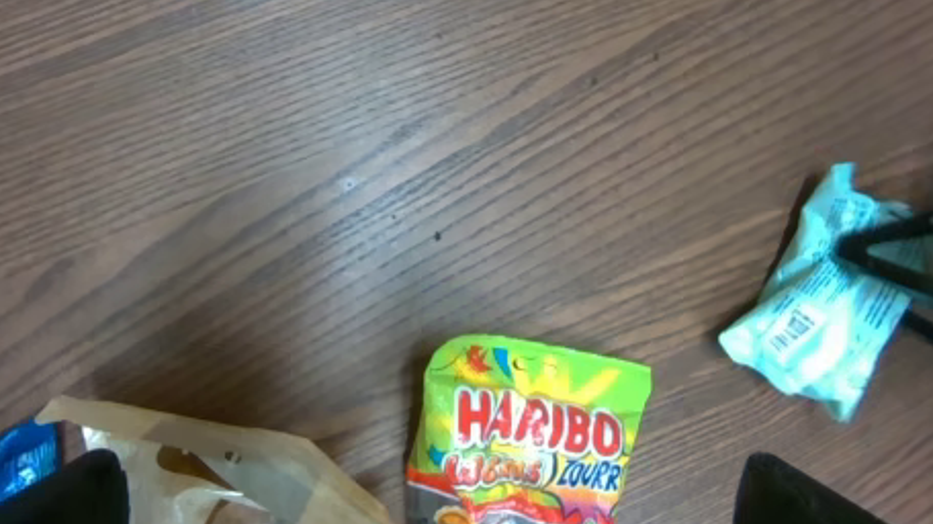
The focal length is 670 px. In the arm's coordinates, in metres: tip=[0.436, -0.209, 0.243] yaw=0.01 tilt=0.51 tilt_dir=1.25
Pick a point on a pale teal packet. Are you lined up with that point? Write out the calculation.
Pale teal packet: pixel (815, 332)
Where the gripper would land: (336, 329)
Gap right in the picture ≈ 0.253 m
Gap up in the picture ≈ -0.002 m
Picture right, in the arm's axes = (cos(yaw), sin(yaw)) = (cos(0.01), sin(0.01)) = (1.000, 0.010)
Picture up, in the arm's axes = (-sin(yaw), cos(yaw)) = (-0.010, 1.000)
Move = gap right × picture right + gap up × picture up = 0.253 × (1.000, 0.010) + (-0.002) × (-0.010, 1.000) = (0.253, 0.001) m
Goal = tip + move = (0.436, -0.209) + (0.253, 0.001) = (0.689, -0.208) m
Distance to move = √(0.253² + 0.001²) = 0.253 m
Lined up (within 0.02 m)? 0.253 ≥ 0.02, so no
